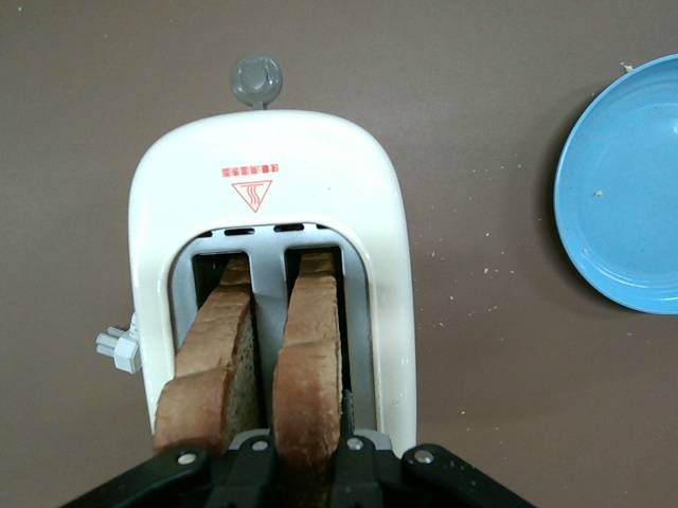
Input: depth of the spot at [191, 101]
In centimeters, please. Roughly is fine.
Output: ~32 cm
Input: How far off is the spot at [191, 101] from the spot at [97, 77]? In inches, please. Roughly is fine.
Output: ~3 in
